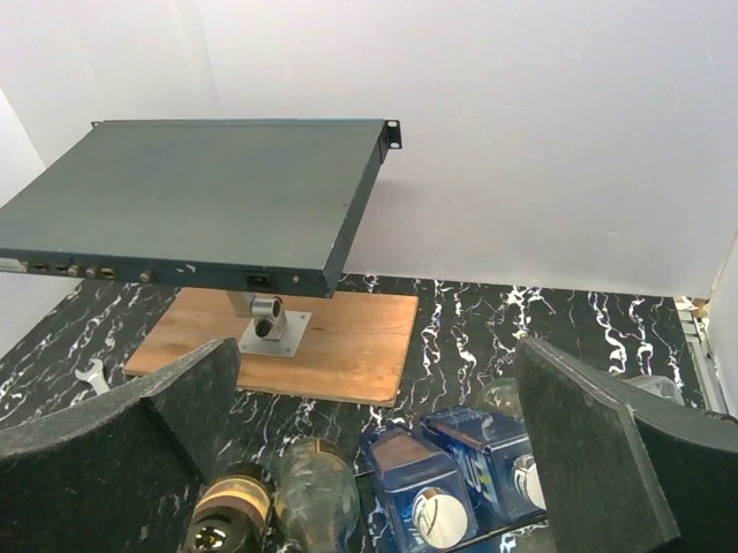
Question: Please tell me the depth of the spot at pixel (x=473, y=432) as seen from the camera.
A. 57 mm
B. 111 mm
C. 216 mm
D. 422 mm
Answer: D

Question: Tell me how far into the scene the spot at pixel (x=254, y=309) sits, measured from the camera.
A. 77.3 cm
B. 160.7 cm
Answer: A

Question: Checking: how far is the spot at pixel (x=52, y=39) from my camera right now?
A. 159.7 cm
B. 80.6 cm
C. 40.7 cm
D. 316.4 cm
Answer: B

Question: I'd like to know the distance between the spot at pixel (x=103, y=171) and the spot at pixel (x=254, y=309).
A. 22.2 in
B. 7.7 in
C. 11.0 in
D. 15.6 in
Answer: C

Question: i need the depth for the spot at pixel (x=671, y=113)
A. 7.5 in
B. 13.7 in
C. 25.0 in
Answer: C

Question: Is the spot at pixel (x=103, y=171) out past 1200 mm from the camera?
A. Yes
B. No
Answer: B

